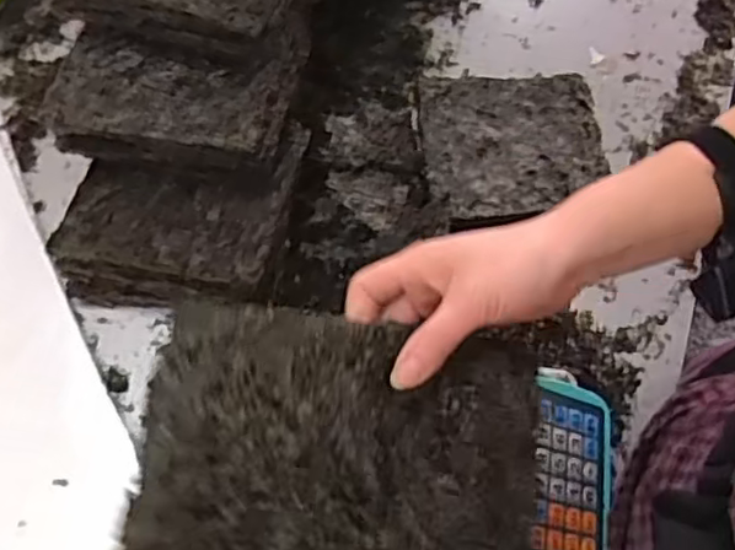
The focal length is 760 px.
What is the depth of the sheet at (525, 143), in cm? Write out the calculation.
Endpoints: (420, 149), (604, 150)
Actual size ≈ 19.7 cm
Size in the image = √((604 − 420)² + (150 − 149)²) = 184 px
Depth = focal length × actual size ÷ size in the image = 760 × 19.7 ÷ 184 = 81.4 cm
